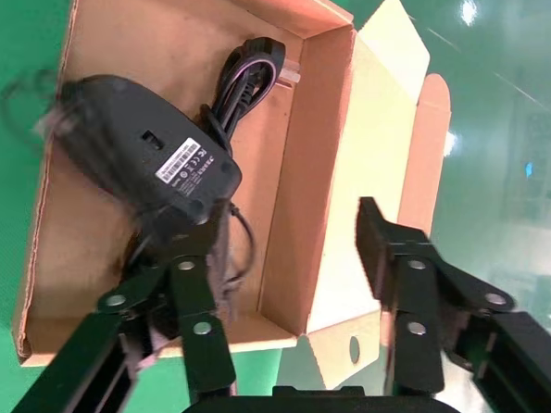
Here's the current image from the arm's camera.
Query: the point at column 145, row 282 or the mouse near column 145, row 157 nearer to camera
Result: point at column 145, row 282
Query: Range to the point at column 160, row 193, in inches? Leave out the unit.
Result: 8.3
Query: distance from camera to the point at column 33, row 319, in inches? Leave out the unit.
Result: 8.5
